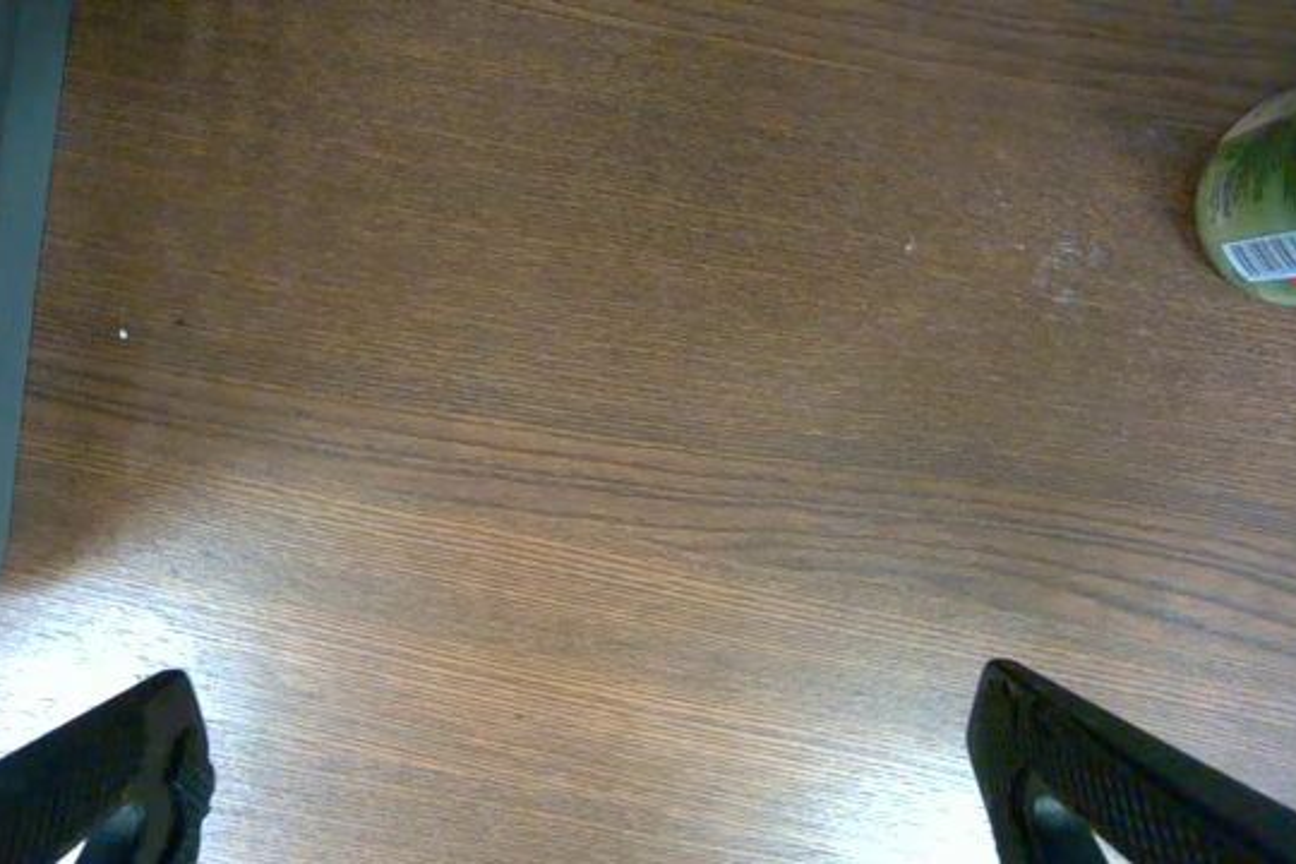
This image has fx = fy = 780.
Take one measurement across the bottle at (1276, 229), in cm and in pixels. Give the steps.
Real span ≈ 6.2 cm
Edges: (1276, 94), (1276, 303)
Apparent span = 303 - 94 = 209 px
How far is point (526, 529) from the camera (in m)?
0.281
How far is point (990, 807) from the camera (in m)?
0.091
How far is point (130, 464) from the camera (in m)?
0.289
